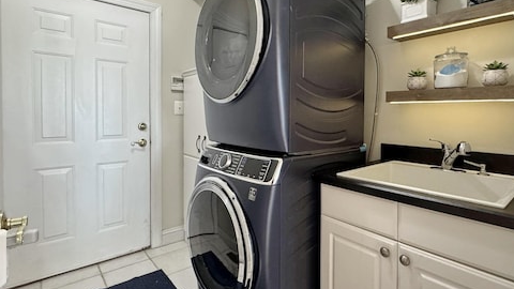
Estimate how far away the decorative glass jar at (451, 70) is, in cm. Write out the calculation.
Endpoints: (450, 47), (450, 88)
Actual span ~ 19.8 cm
Span in pixels = 88 - 47 = 41 px
Focal length ~ 280 px
Depth = focal length * actual span / span in pixels = 280 * 19.8 / 41 = 135.2 cm
